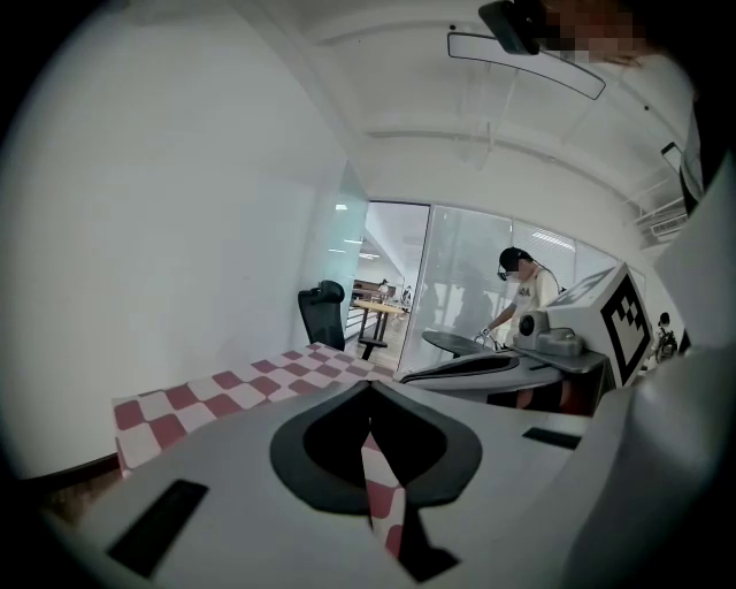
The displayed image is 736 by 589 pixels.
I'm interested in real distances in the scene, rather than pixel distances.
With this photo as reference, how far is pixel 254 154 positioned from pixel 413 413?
1.305 m

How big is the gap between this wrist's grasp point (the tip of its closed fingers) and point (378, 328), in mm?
3304

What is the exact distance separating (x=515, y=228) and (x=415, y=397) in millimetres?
2690

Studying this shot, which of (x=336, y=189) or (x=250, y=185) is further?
(x=336, y=189)

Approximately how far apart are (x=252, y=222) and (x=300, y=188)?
515 mm

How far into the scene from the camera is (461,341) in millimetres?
1676

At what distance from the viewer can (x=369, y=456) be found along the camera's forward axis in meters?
0.274

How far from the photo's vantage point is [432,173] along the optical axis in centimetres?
200.9

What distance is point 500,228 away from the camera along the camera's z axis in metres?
1.821

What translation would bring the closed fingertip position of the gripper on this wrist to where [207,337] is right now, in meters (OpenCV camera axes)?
(-0.899, 0.181, 0.654)

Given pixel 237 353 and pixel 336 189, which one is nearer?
pixel 237 353

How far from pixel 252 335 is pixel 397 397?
131.0cm

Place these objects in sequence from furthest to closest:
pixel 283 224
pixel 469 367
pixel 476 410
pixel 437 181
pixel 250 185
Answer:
pixel 437 181 → pixel 283 224 → pixel 250 185 → pixel 469 367 → pixel 476 410

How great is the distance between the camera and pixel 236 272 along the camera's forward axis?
0.889 m

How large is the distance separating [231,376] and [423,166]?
113.25 inches

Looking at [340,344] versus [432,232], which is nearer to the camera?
[340,344]

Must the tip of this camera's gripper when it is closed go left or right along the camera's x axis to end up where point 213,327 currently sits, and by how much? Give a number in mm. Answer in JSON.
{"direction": "left", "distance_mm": 876}

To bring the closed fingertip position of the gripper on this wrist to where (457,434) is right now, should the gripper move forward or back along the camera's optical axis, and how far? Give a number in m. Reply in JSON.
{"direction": "back", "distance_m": 0.062}

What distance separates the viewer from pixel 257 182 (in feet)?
2.758

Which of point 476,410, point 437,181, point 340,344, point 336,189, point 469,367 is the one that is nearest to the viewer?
point 476,410

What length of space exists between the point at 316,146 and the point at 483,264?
219.9 centimetres

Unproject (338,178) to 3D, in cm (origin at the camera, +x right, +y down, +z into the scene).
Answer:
(-28.5, -120.7, 158.5)

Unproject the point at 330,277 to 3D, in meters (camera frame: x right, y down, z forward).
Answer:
(-0.396, -0.201, 1.900)

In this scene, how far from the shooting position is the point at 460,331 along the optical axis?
2.020 metres

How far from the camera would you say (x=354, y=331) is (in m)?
3.408

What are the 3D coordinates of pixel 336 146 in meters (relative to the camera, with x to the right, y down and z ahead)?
(-0.297, -1.482, 1.402)

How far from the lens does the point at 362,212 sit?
7.315ft
